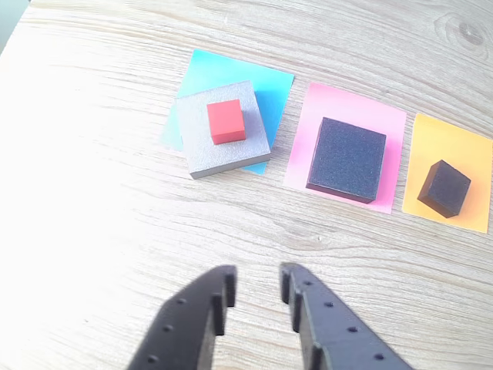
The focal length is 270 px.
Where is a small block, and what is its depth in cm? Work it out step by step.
Position in the image: (444, 188)
Opposite edges: (436, 211), (454, 168)
Apparent span = sqrt((454 - 436)^2 + (211 - 168)^2) = 47 px
Physical span: about 5.7 cm
Depth = focal length * physical span / apparent span = 270 * 5.7 / 47 = 32.7 cm
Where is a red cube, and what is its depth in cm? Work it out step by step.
Position in the image: (226, 120)
Opposite edges: (210, 124), (243, 119)
Apparent span = sqrt((243 - 210)^2 + (124 - 119)^2) = 33 px
Physical span: about 3.9 cm
Depth = focal length * physical span / apparent span = 270 * 3.9 / 33 = 31.9 cm
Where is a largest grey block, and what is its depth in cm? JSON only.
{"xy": [223, 151], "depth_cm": 31.8}
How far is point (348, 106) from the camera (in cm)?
36.2
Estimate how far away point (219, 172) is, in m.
0.333
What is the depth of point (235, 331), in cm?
29.6
